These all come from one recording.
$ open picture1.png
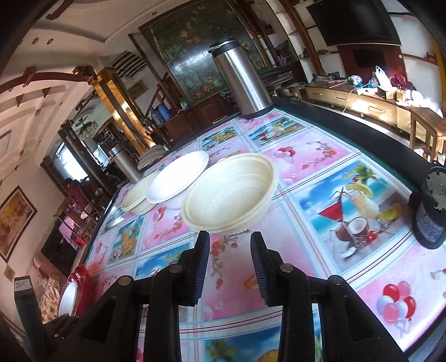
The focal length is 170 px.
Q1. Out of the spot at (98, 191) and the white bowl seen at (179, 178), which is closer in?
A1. the white bowl seen at (179, 178)

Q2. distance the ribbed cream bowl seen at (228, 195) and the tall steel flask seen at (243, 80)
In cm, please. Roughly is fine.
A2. ~41 cm

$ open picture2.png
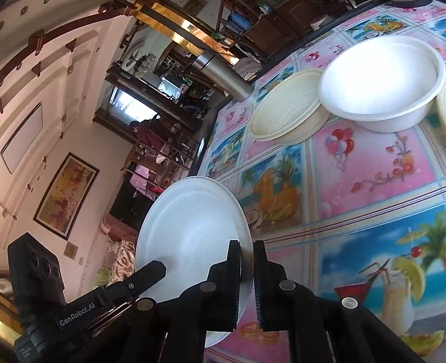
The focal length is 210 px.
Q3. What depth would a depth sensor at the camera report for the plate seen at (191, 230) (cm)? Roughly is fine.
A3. ~19 cm

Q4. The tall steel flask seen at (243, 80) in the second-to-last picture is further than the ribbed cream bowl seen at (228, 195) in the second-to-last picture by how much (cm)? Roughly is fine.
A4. ~18 cm

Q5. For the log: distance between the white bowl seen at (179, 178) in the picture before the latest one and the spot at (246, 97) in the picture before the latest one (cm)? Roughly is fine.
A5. ~36 cm

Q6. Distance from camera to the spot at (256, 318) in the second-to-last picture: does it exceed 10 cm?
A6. yes

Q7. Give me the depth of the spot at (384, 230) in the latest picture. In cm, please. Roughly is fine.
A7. ~12 cm

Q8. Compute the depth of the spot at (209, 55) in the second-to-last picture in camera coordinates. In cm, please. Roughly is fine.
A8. ~248 cm

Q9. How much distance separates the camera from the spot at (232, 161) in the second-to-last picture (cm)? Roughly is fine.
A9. ~28 cm

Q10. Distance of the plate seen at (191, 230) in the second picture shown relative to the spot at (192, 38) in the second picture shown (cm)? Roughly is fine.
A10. ~340 cm

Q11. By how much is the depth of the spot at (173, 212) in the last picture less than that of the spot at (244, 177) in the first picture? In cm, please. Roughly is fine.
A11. 9 cm

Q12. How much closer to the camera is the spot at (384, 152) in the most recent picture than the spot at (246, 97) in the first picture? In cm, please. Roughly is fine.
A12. 36 cm

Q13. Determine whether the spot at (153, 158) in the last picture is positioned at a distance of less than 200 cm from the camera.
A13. no

